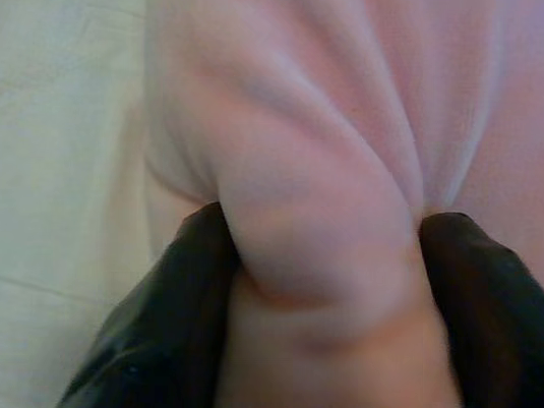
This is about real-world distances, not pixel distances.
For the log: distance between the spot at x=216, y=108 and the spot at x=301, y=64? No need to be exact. Straight line: 2 centimeters.
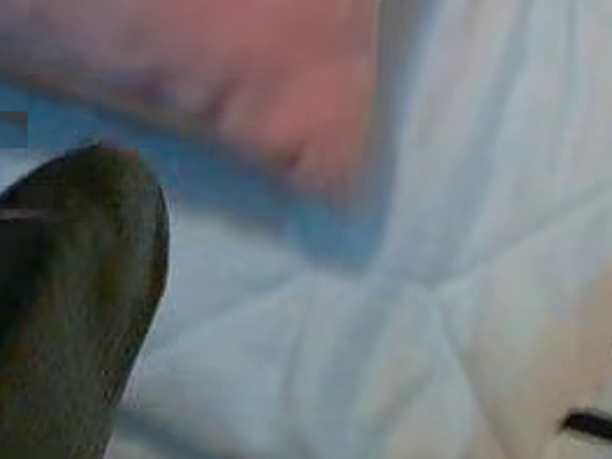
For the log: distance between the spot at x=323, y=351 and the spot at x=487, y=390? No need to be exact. Straight line: 5 centimeters.
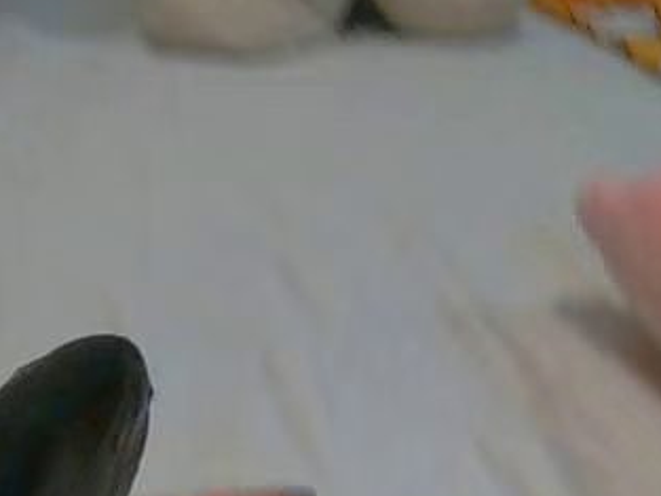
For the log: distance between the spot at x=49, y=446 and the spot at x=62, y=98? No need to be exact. Straight line: 85 centimeters.
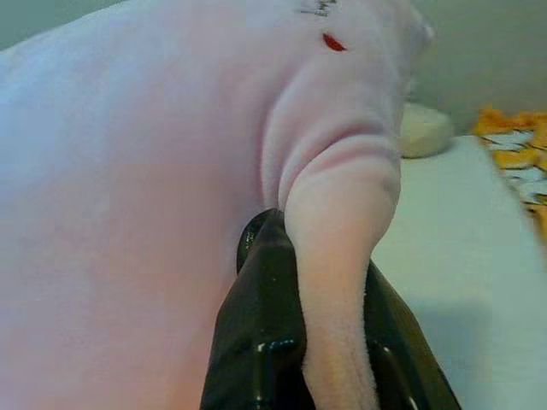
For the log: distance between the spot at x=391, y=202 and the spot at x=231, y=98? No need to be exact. Straight line: 6 centimeters.
